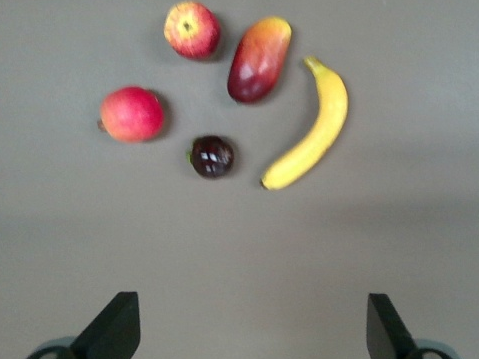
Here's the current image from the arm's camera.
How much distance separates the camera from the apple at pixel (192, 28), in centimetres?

48.3

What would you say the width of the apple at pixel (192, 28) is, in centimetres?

6.8

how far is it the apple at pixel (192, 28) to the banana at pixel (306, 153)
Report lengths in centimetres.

21.6

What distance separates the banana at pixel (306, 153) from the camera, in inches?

20.6

